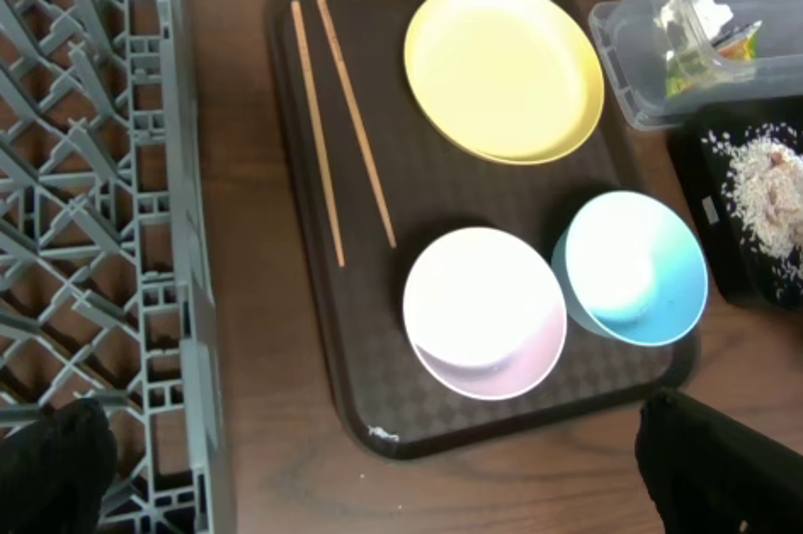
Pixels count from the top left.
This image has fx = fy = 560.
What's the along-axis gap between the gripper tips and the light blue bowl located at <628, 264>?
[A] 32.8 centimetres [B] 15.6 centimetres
[A]
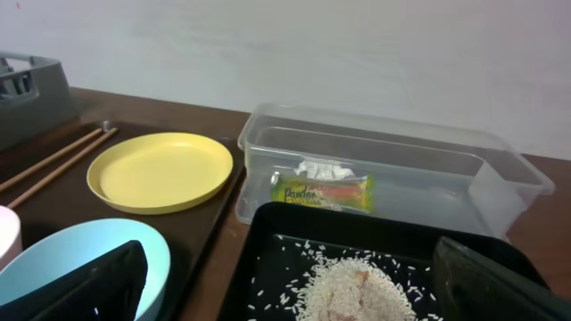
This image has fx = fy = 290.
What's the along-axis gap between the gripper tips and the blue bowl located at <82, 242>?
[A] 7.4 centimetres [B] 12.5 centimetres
[B]
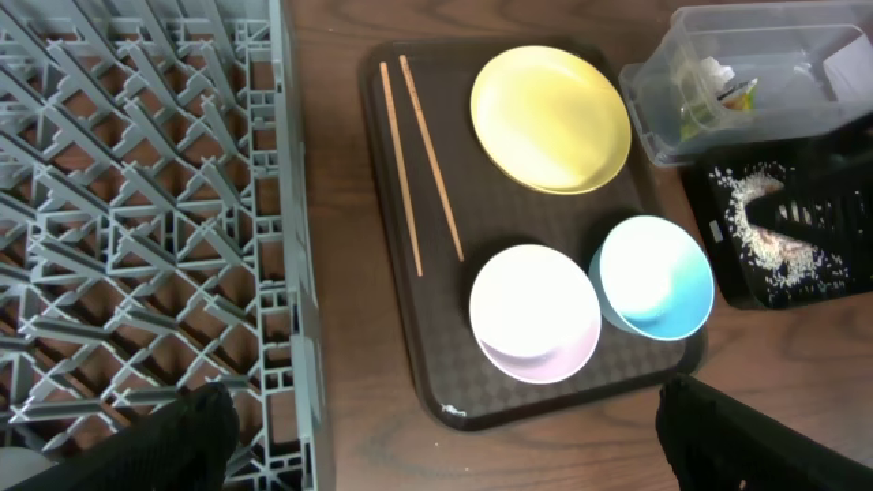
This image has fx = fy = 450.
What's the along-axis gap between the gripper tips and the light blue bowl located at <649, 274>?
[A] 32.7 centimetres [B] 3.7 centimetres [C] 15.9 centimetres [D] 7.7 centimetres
[A]
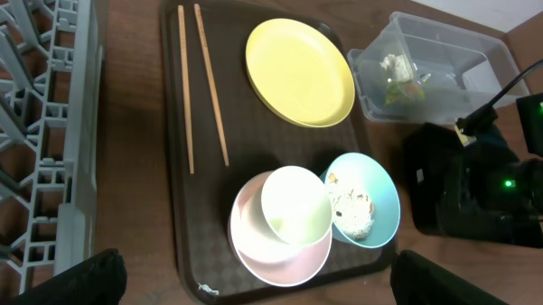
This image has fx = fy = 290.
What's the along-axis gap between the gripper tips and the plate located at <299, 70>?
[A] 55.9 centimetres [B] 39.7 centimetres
[B]
